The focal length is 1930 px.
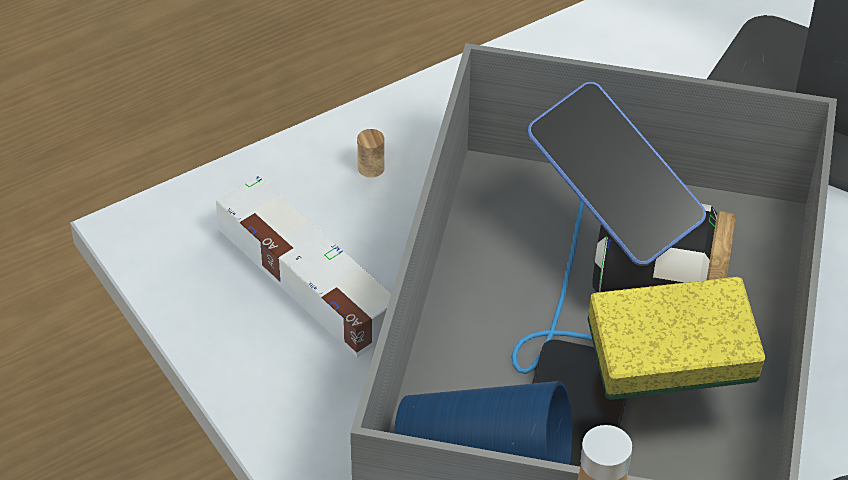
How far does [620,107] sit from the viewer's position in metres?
1.580

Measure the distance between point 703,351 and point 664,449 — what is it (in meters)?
0.104

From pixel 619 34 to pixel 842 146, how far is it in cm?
23.5

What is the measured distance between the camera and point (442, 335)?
1517mm

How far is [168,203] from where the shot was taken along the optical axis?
5.294 feet

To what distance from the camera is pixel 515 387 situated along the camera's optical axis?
1382 millimetres

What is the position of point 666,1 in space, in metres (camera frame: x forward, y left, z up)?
(1.789, -0.224, 0.221)

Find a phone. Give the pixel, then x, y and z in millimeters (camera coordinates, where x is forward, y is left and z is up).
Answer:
[616, 173], at (1488, -148, 51)

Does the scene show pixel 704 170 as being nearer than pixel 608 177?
No

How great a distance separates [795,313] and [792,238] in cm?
9.4

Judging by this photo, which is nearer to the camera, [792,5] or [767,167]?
[767,167]

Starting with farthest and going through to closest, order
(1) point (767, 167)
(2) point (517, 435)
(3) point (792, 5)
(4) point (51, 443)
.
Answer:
(4) point (51, 443)
(3) point (792, 5)
(1) point (767, 167)
(2) point (517, 435)

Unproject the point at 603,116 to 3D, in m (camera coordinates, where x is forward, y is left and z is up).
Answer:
(1.502, -0.139, 0.096)

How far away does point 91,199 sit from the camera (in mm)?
2721

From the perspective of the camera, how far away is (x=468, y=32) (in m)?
2.962

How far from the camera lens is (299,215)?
1556 millimetres

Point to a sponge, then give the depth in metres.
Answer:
(675, 338), 1.385 metres

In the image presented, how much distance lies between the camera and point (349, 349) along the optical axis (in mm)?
1507

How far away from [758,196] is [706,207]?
0.133m
